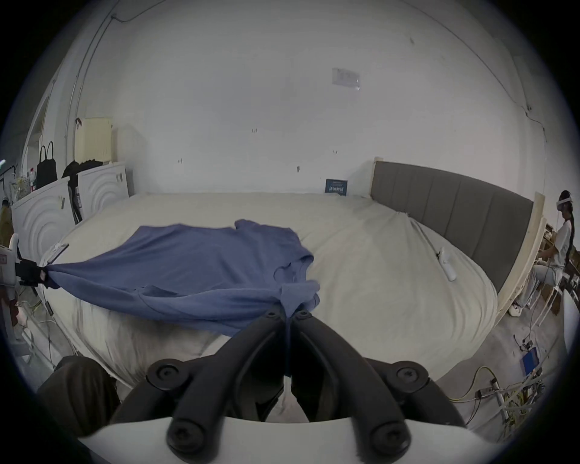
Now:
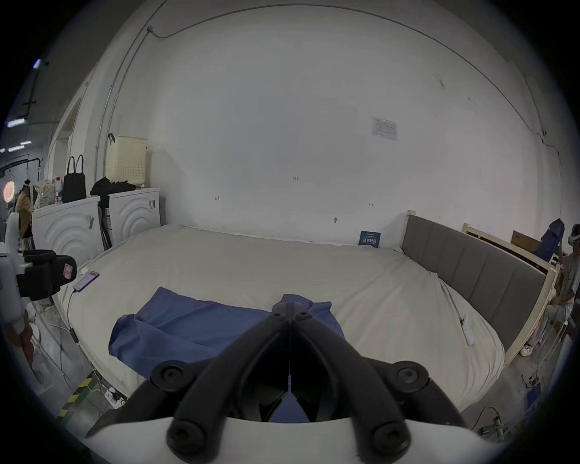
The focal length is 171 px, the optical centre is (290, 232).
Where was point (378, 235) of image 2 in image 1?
[344, 183]
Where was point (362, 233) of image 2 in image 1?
[328, 181]
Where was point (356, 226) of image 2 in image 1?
[320, 174]
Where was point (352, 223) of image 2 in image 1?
[315, 172]
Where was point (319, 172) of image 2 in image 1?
[278, 123]
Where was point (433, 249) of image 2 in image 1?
[401, 190]
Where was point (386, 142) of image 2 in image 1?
[348, 91]
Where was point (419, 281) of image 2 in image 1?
[385, 218]
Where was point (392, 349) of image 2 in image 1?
[348, 276]
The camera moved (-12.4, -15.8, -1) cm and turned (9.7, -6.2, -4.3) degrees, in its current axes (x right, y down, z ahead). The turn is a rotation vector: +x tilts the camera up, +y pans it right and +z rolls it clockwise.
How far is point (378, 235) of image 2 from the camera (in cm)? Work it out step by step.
In image 1: (344, 183)
Lens distortion: too large to triangulate
Estimated depth ≈ 128.1 cm
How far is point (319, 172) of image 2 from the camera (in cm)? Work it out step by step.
In image 1: (278, 123)
Lens distortion: too large to triangulate
Estimated depth ≈ 121.4 cm
